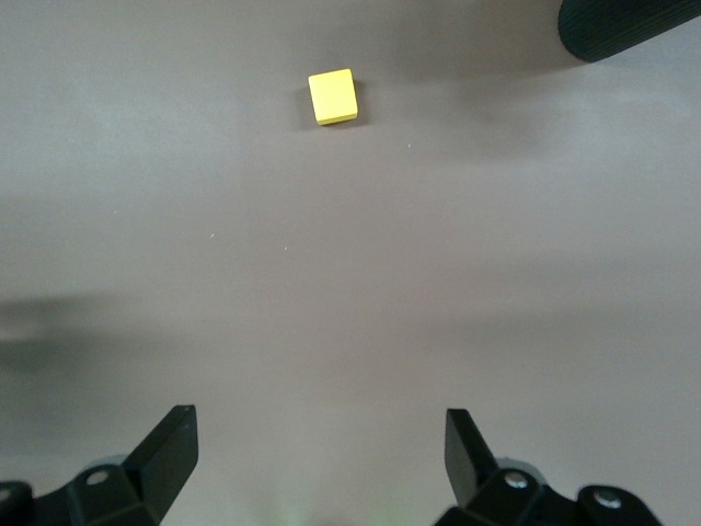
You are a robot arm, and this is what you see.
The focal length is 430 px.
The forward offset of the block from the gripper's fingertips along the gripper's axis is 349mm.
In the eye-in-hand camera, the up/down gap between the gripper's aim and the block is 212mm up.
